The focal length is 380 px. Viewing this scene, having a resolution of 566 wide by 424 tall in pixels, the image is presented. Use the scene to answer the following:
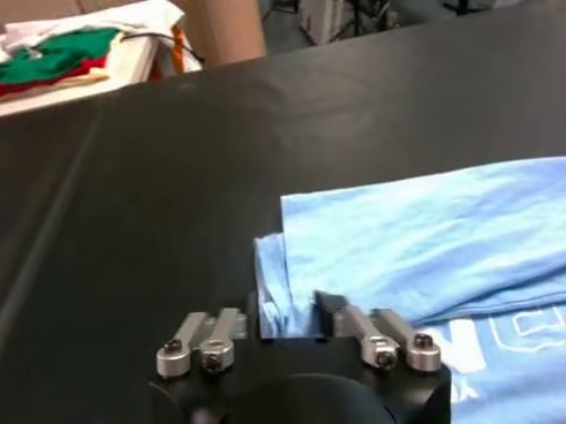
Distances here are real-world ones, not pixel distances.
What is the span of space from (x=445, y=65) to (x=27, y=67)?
2.158ft

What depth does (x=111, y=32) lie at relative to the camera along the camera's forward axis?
2.446ft

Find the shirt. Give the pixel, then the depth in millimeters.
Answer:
[455, 243], 276 millimeters

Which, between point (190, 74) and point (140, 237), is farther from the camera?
point (190, 74)

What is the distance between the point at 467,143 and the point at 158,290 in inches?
12.23

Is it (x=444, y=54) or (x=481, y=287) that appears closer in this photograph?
(x=481, y=287)

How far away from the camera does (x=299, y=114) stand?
44.9 centimetres

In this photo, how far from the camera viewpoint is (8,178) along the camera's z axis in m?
0.448

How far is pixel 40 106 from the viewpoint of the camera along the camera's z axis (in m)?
0.589

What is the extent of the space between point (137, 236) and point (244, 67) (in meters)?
0.340

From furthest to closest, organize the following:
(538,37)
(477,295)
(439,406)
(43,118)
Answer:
1. (43,118)
2. (538,37)
3. (477,295)
4. (439,406)

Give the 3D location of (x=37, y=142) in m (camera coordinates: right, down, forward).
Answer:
(-0.336, -0.095, 0.503)

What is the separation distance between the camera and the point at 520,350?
239mm

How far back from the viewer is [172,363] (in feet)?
0.500

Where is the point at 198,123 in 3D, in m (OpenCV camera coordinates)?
(-0.105, -0.110, 0.469)

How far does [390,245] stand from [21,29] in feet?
2.658

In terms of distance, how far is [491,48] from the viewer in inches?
19.37

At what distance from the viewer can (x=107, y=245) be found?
33.7 centimetres
